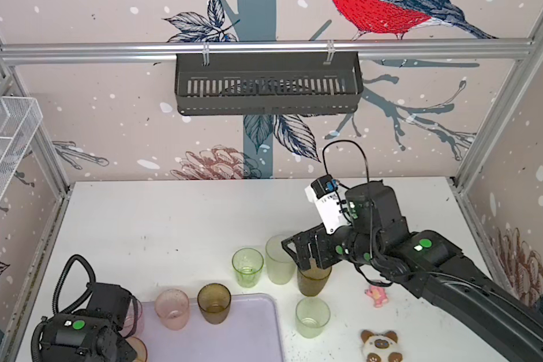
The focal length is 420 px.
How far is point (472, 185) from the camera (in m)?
1.237
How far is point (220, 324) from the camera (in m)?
0.939
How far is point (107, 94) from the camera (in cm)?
105.8
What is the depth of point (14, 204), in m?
1.038
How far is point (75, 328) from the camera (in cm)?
55.8
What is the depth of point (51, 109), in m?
1.075
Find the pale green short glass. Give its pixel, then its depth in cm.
(311, 314), 94.1 cm
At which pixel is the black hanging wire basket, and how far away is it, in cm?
(206, 83), 95.3 cm
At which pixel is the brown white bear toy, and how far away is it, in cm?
(382, 351), 87.6 cm
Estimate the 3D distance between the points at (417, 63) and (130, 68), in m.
0.684
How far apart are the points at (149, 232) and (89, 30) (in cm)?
50.3
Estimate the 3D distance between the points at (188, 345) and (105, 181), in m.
0.590
